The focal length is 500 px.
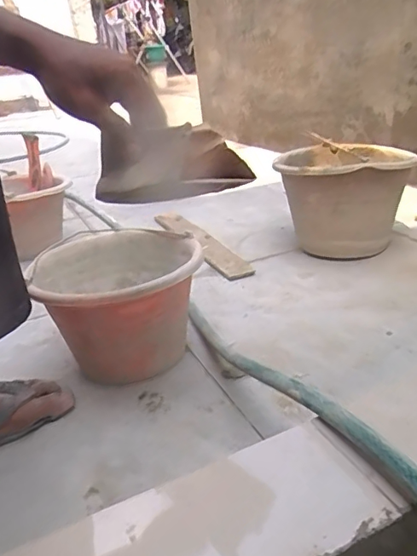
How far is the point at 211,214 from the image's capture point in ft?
4.989

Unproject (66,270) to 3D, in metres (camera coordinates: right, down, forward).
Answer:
(-0.211, -0.011, 0.772)

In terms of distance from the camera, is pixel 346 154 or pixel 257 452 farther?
pixel 346 154

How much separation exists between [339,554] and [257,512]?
29.6cm

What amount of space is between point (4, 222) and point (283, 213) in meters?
1.036

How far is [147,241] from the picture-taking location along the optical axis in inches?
32.08

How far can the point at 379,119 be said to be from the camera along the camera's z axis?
4.760ft

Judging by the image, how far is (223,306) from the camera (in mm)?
881

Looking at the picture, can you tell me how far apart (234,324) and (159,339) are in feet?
0.561

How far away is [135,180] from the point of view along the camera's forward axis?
0.463 m

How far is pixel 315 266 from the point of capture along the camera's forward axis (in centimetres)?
100.6

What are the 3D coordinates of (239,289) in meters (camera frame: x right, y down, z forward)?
(0.058, 0.021, 0.939)

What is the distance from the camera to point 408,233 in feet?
3.687

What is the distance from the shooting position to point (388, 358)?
2.272 feet

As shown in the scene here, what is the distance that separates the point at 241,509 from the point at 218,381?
0.163 metres

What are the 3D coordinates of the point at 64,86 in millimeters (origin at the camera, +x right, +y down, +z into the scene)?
(-121, -162, 438)

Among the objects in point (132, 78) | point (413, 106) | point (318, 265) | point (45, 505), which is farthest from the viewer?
point (413, 106)

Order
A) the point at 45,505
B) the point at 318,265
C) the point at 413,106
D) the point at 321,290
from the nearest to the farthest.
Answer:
1. the point at 45,505
2. the point at 321,290
3. the point at 318,265
4. the point at 413,106

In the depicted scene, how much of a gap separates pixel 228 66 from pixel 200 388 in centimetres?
188.4

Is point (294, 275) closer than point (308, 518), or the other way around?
point (308, 518)

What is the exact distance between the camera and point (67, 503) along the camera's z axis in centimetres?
53.2

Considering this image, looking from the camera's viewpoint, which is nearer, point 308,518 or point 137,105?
point 137,105

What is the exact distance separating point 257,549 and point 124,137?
485 millimetres
